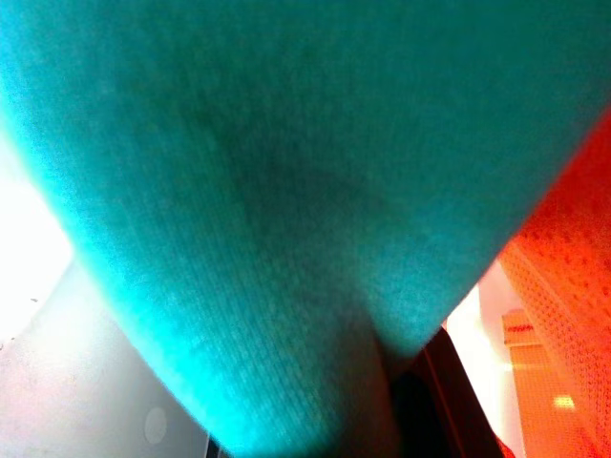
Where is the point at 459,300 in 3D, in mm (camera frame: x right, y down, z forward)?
(27, 12, 64)

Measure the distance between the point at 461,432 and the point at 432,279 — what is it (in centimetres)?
2.3

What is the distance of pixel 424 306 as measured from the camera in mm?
61

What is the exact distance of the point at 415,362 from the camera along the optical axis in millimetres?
63

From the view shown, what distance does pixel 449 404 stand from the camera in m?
0.059

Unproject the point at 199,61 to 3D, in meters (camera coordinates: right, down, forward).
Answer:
(-0.013, -0.021, 0.048)

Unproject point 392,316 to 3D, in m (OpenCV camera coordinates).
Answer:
(0.015, 0.014, 0.059)

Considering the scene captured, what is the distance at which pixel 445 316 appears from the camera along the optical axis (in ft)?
0.208

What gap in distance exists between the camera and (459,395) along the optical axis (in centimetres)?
6.0

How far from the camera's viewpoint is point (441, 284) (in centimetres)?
6.0

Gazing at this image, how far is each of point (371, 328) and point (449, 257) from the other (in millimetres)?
17

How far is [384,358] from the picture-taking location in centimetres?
6.1

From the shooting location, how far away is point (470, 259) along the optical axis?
0.060 meters

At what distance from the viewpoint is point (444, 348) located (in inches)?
2.52
